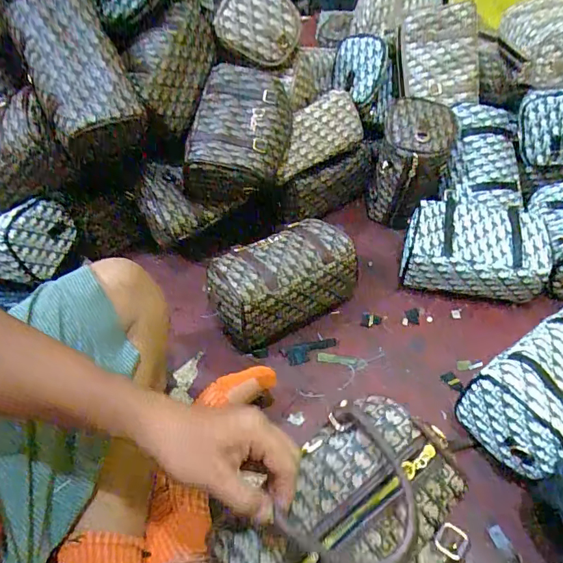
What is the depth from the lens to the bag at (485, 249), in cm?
80.7
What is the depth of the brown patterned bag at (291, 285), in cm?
75.8
